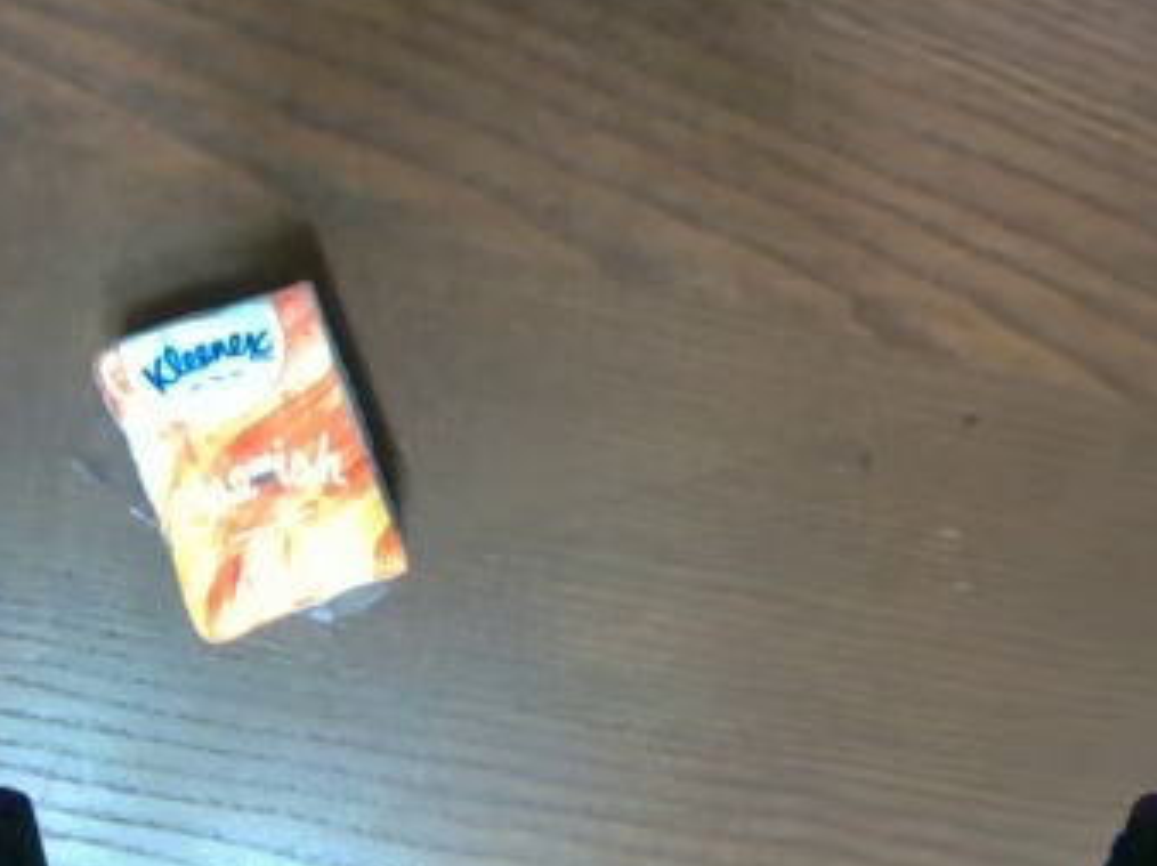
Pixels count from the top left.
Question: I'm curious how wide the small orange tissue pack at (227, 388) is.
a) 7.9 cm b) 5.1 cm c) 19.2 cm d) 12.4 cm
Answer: b)

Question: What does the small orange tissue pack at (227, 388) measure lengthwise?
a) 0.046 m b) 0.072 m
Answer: b)

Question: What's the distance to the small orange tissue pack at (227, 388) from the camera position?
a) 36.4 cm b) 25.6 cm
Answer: b)

